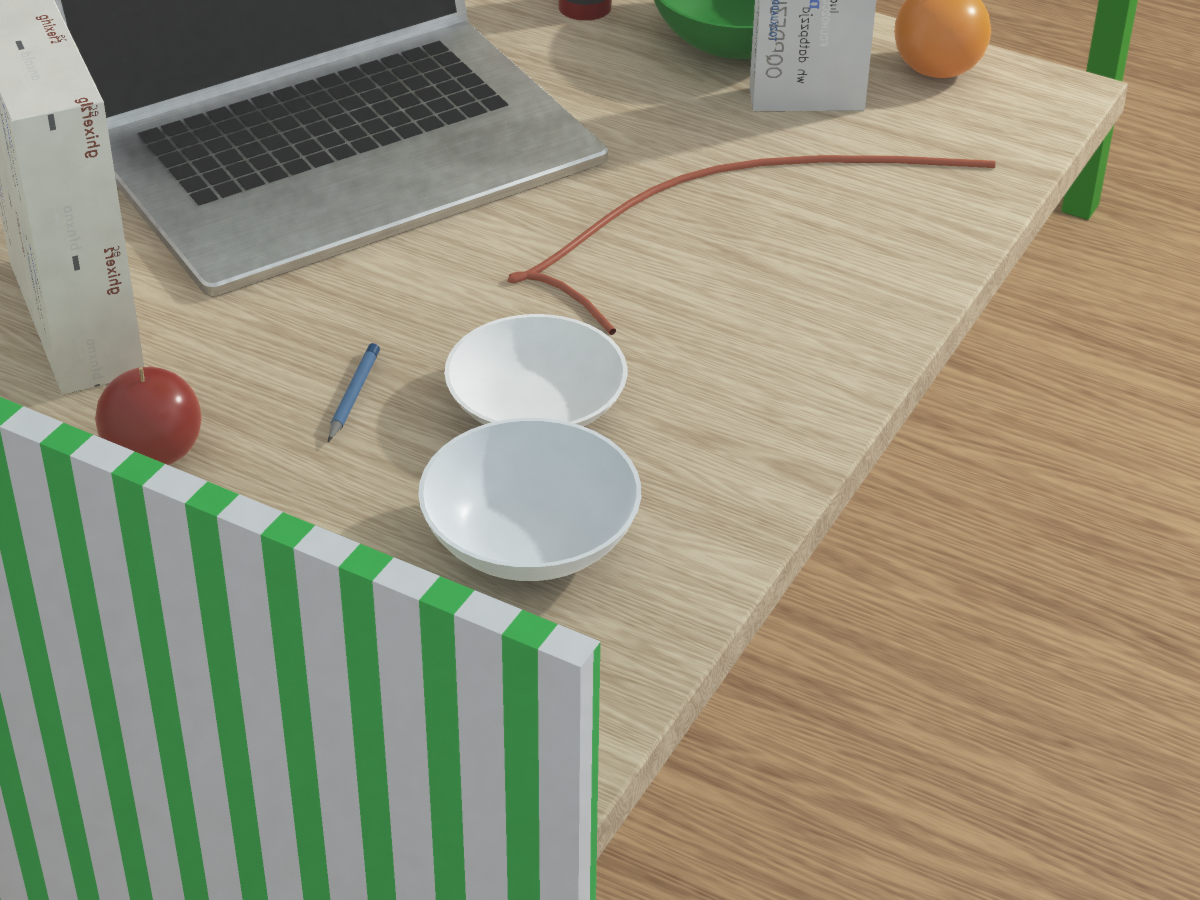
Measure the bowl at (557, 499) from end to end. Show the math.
Physical size ≈ 13.6 cm
Opposite edges: (419, 499), (640, 499)
Size in pixels = 640 − 419 = 221 px
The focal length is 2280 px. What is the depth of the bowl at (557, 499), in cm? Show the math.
Depth = focal length × physical size ÷ size in pixels = 2280 × 13.6 ÷ 221 = 140.3 cm
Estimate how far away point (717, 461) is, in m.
1.48
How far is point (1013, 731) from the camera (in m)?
2.41
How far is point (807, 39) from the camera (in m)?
1.75
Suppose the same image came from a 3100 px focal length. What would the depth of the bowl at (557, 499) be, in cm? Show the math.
Depth = focal length × physical size ÷ size in pixels = 3100 × 13.6 ÷ 221 = 190.8 cm
